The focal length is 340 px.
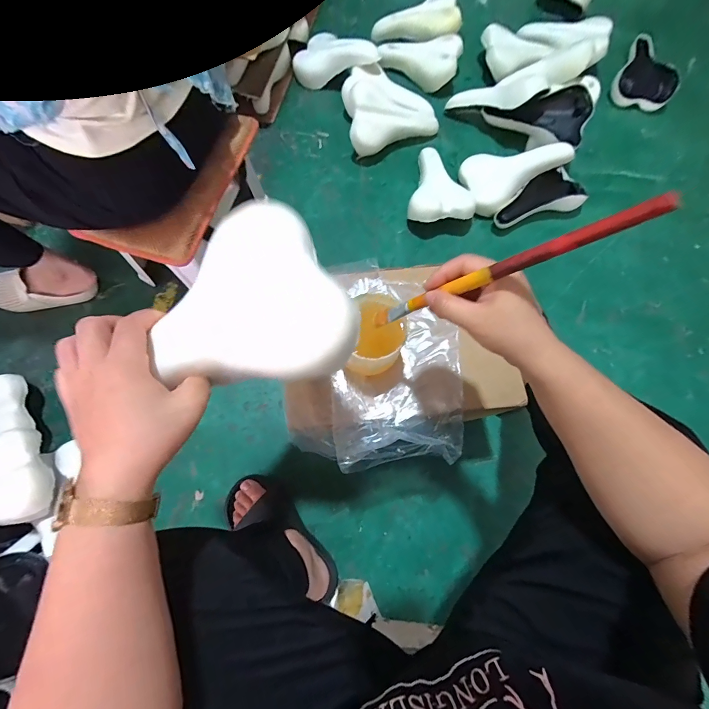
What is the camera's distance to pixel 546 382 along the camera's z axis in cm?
29.8

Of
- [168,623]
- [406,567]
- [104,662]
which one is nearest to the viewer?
[104,662]

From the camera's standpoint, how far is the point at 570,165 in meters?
0.931

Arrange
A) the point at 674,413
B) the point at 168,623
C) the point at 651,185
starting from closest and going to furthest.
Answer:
the point at 168,623, the point at 674,413, the point at 651,185

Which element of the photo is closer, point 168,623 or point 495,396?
point 168,623

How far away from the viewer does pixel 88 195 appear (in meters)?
0.519

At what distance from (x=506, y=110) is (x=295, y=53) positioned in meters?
0.601

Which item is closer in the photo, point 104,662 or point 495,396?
point 104,662

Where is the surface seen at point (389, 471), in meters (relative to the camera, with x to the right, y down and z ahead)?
(0.071, 0.238, 0.700)

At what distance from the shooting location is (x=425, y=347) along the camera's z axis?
0.527m

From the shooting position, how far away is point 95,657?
0.201m

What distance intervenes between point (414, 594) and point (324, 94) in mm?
1241

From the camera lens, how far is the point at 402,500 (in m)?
0.693

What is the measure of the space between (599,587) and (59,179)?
2.679ft

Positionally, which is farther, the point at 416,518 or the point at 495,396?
the point at 416,518

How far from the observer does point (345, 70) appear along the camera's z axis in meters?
0.923

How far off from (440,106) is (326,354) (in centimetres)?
100.6

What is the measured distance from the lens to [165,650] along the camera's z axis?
235 mm

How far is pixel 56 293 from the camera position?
0.743 m

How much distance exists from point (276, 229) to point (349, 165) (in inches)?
29.34

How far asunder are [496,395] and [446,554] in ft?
1.218

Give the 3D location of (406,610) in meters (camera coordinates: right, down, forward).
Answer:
(0.096, 0.478, 0.642)

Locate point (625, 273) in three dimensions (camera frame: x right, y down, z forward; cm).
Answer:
(68.1, -20.3, 86.5)
